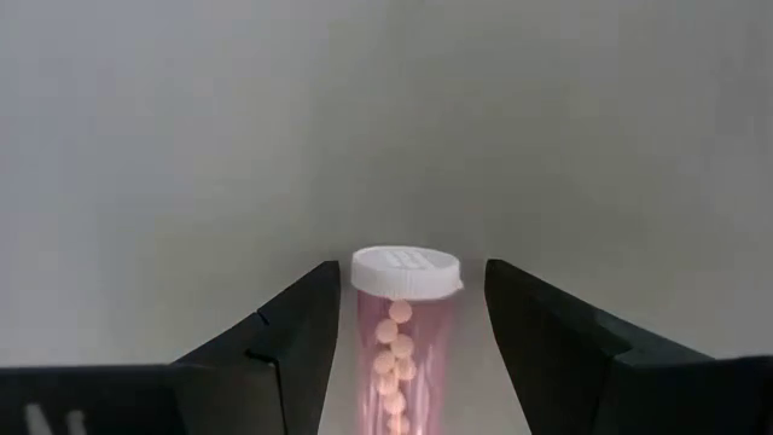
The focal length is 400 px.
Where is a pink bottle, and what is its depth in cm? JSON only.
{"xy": [406, 282], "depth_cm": 8.8}
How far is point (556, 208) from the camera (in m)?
0.109
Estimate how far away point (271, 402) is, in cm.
5.5
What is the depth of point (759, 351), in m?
0.115
